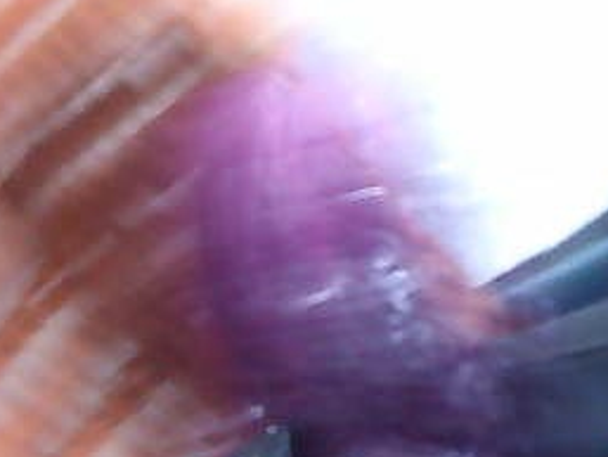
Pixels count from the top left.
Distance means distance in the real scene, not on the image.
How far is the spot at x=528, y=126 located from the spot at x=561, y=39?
That's roughly 6.0cm.
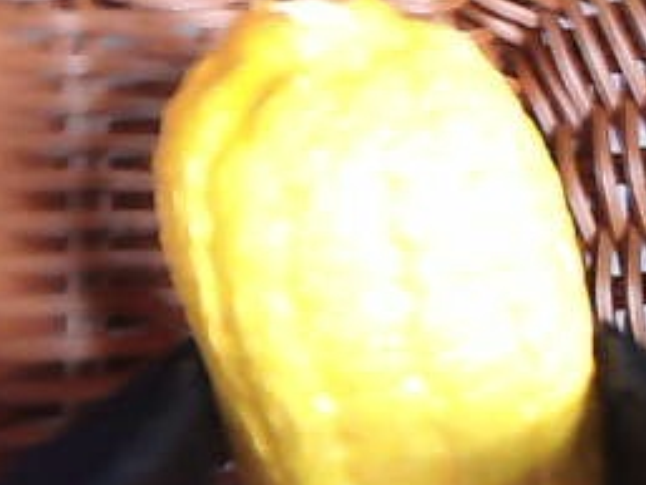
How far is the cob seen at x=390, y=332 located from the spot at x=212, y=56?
That's roughly 4.1cm.
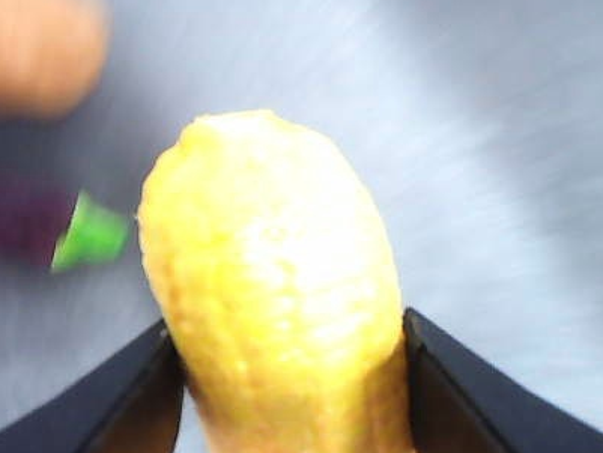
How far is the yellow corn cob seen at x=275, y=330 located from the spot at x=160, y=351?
That's roughly 3.1cm.
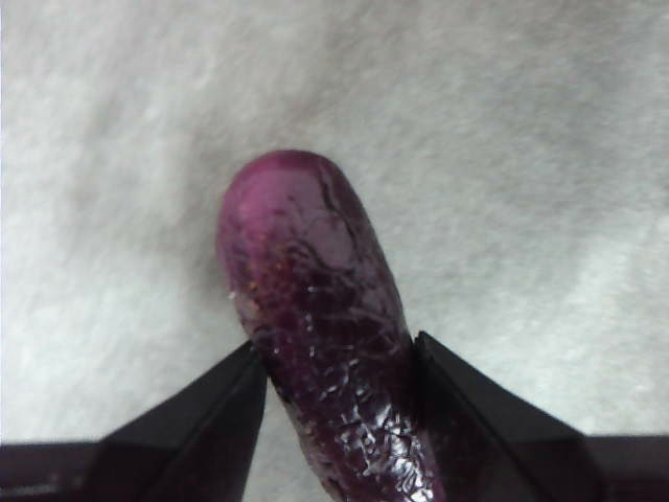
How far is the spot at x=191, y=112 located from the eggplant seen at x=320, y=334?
That's roughly 7.9cm.
